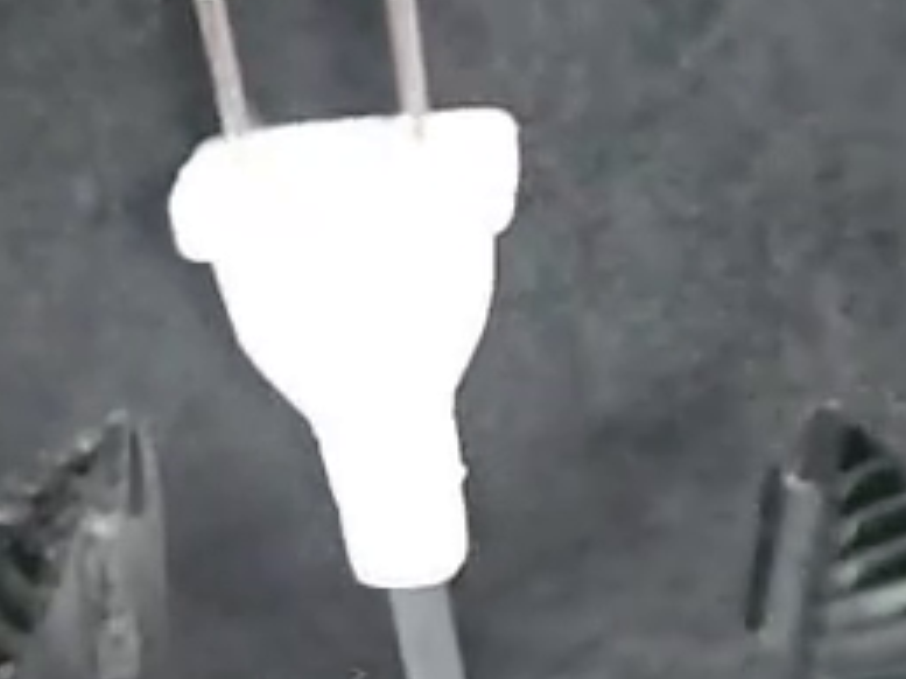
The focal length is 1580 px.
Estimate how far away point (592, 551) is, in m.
0.139
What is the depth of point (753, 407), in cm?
13.0
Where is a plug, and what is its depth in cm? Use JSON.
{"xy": [348, 229], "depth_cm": 11.6}
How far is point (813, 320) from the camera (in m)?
0.126
